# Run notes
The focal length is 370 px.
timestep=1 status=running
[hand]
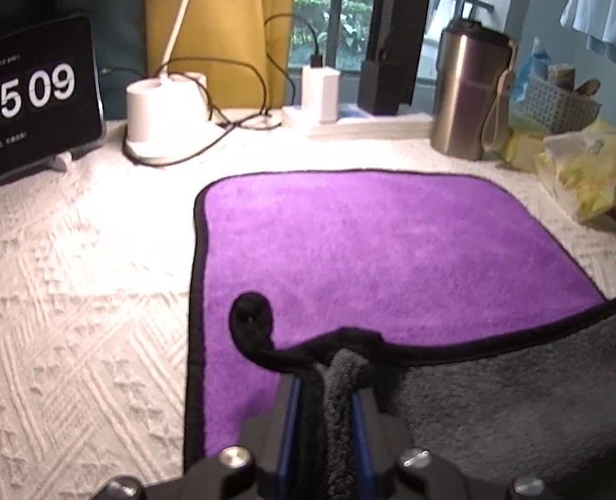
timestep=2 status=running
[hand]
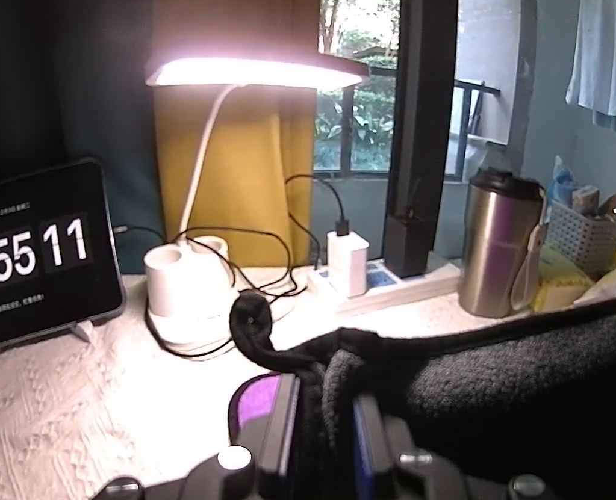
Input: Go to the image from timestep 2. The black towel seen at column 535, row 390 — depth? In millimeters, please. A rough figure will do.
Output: About 125 mm from the camera.
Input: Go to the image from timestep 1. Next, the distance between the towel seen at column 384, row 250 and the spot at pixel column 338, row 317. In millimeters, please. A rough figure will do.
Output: I get 70 mm.
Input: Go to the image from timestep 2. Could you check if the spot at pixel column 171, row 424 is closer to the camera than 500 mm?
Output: yep
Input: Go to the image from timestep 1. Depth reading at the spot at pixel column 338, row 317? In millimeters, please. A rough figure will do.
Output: I'd estimate 193 mm.
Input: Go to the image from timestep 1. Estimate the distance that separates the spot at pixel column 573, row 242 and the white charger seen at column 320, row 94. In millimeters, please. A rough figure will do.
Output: Roughly 294 mm.
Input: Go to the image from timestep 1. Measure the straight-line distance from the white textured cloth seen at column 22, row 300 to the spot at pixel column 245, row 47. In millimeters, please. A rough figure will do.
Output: They're about 342 mm apart.
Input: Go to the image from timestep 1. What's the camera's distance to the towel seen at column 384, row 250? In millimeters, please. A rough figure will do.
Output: I'd estimate 243 mm.
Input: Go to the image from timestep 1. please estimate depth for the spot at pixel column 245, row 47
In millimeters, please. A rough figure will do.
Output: I'd say 377 mm.
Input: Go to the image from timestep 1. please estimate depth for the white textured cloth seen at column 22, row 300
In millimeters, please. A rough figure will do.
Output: It's about 187 mm away.
